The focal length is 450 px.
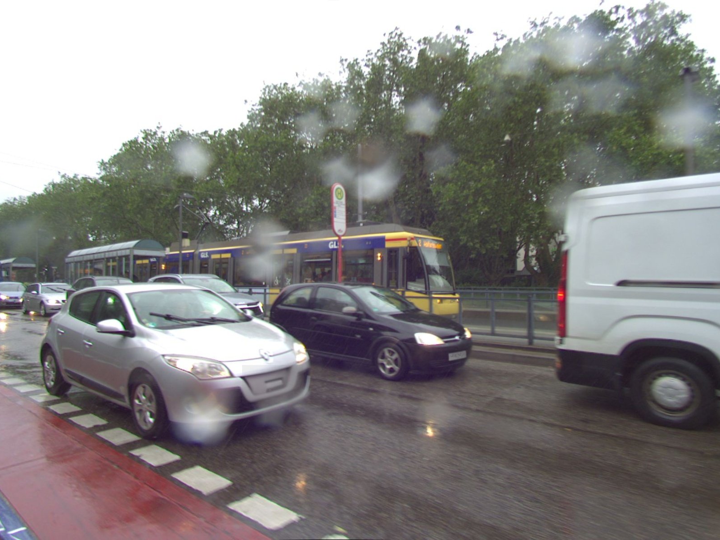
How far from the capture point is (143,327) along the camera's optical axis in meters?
4.57

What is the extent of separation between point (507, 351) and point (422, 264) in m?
6.35

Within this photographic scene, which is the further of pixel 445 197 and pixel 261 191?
pixel 261 191

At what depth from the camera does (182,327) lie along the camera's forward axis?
5.33 meters

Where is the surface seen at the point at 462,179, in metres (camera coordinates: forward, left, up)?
(30.20, -6.81, 5.86)

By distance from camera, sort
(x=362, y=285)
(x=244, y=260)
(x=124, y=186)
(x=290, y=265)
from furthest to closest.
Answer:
(x=124, y=186), (x=244, y=260), (x=290, y=265), (x=362, y=285)

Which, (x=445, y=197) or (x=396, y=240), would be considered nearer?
(x=396, y=240)

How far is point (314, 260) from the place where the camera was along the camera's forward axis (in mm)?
16389

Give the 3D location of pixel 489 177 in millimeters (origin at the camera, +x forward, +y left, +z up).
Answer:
(29367, -8319, 5798)

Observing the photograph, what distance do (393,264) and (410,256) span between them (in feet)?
1.89

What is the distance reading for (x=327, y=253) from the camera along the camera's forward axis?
15.8 metres

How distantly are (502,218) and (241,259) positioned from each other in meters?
18.6

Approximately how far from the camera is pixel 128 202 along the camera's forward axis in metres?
54.7

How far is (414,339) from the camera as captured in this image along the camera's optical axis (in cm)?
633

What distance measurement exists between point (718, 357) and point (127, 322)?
6002 mm

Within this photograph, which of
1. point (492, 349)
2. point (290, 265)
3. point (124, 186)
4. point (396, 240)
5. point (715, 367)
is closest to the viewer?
point (715, 367)

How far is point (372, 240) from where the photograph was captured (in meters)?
14.6

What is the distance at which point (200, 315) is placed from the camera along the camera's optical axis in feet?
20.0

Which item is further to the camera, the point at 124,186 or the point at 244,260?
the point at 124,186

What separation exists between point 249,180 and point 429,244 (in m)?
27.5

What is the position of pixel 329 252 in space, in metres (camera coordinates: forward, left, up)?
(15.65, 1.05, 0.60)

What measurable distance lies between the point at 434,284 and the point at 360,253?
2592mm

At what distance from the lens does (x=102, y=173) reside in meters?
64.5
